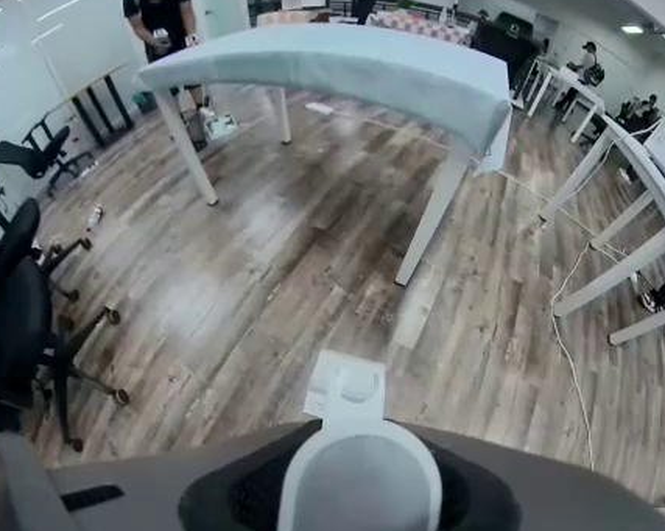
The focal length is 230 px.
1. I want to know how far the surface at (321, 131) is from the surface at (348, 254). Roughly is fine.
Approx. 1.1 m.
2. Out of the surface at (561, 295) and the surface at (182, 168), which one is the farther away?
The surface at (182, 168).
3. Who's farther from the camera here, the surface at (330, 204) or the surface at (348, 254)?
The surface at (330, 204).
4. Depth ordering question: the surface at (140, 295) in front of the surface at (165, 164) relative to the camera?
Yes.
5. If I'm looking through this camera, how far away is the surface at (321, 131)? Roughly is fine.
Approx. 1.7 m.
